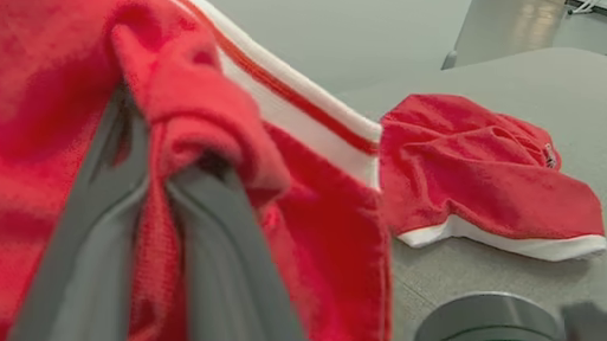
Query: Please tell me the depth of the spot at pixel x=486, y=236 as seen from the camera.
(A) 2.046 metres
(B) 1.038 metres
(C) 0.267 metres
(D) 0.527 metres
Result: (D)
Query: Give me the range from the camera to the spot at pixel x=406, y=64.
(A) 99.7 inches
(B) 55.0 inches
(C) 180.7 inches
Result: (B)
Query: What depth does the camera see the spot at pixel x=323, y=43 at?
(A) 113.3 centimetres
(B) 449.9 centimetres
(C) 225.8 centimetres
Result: (A)
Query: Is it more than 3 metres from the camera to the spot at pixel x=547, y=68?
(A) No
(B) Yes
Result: (A)
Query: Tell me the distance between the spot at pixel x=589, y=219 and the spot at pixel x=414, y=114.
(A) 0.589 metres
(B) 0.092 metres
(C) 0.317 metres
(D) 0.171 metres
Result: (D)
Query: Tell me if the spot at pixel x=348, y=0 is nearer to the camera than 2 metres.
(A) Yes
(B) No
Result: (A)
